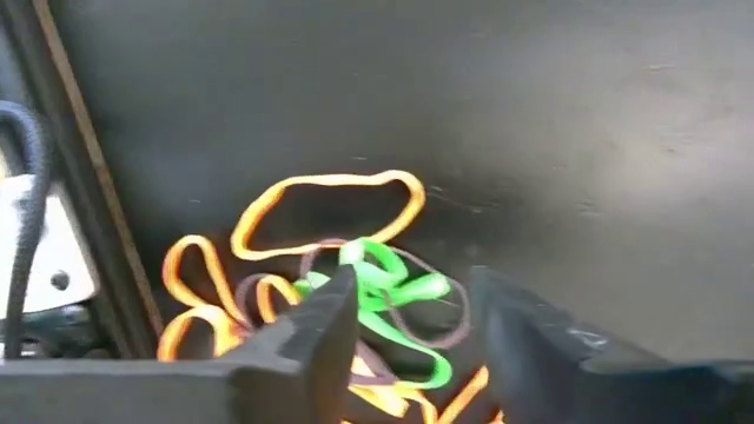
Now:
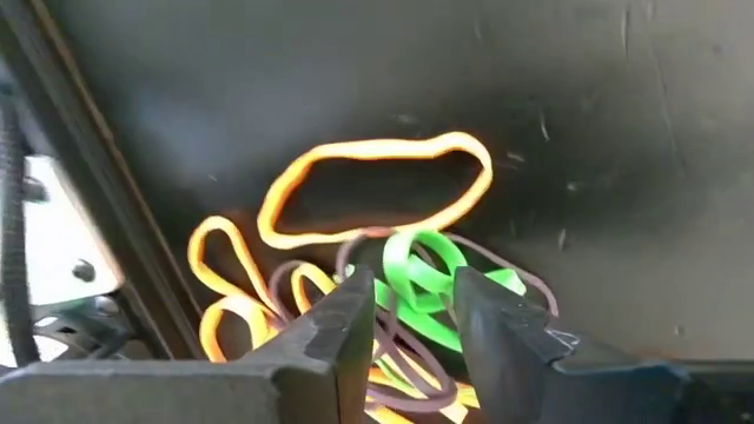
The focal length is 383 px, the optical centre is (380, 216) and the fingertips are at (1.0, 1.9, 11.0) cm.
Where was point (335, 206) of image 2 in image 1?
[299, 225]
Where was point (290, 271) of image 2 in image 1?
[256, 281]
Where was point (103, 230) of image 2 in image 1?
[88, 243]
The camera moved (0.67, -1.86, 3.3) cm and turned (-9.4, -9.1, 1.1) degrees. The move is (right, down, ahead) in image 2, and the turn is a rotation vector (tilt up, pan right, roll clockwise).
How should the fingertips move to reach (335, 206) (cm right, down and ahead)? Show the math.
Match in image 1: (299, 225)
Lens distortion: small
With the camera's turn undone = (299, 225) rotated by (9.4, 9.1, -1.1) degrees = (360, 163)
Shift in y = 163 - 206 = -43 px
Pixels from centre = 163 - 216 = -53 px
Depth = (focal length · move down - pixels from centre · move ahead) / shift = (383 · (-1.86) - (-53) · 3.3) / (-43) = (-712.38 - (-174.9)) / (-43) = -537.48 / (-43) = 12.5 cm
Right of the camera = (x - centre x) · depth / focal length = (335 - 380) · 12.5 / 383 = -1.5 cm
Down from the camera = (y - centre y) · depth / focal length = (206 - 216) · 12.5 / 383 = -0.3 cm
From the fingertips = (right, down, depth) - fingertips = (-1.5, -0.3, 12.5) - (1.0, 1.9, 11.0) = (-2.5, -2.2, 1.5) cm
Between the fingers? no
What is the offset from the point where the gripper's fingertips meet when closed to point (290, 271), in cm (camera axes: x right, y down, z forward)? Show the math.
Match in image 1: (256, 281)
Lens distortion: small
With the camera's turn undone = (256, 281) rotated by (9.4, 9.1, -1.1) degrees = (322, 218)
Shift in y = 218 - 271 = -53 px
Pixels from centre = 218 - 216 = 2 px
Depth = (focal length · move down - pixels from centre · move ahead) / shift = (383 · (-1.86) - 2 · 3.3) / (-53) = (-712.38 - 6.6) / (-53) = -718.98 / (-53) = 13.6 cm
Right of the camera = (x - centre x) · depth / focal length = (290 - 380) · 13.6 / 383 = -3.2 cm
Down from the camera = (y - centre y) · depth / focal length = (271 - 216) · 13.6 / 383 = 2.0 cm
From the fingertips = (right, down, depth) - fingertips = (-3.2, 2.0, 13.6) - (1.0, 1.9, 11.0) = (-4.2, 0.1, 2.6) cm
Between the fingers? no
